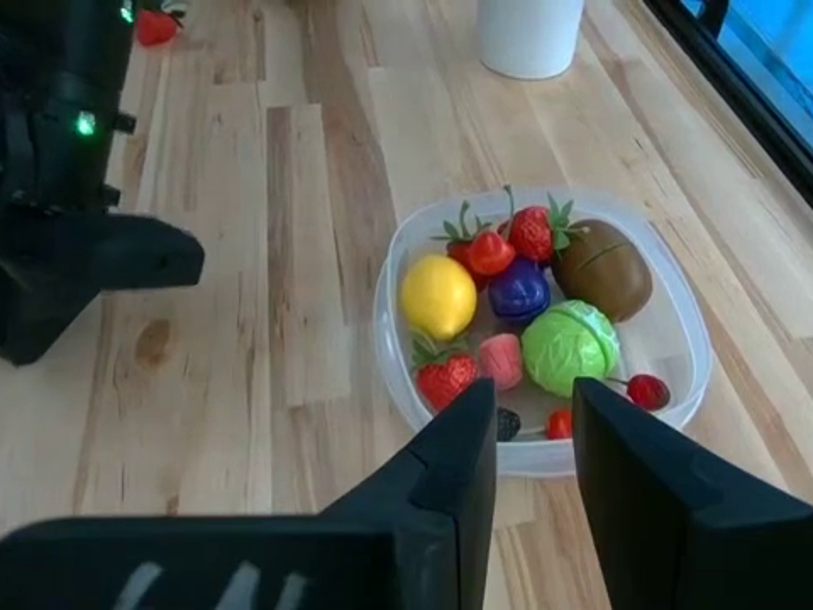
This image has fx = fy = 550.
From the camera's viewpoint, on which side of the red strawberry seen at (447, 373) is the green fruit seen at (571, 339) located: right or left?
right
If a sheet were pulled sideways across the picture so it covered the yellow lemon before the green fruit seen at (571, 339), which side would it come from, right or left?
left
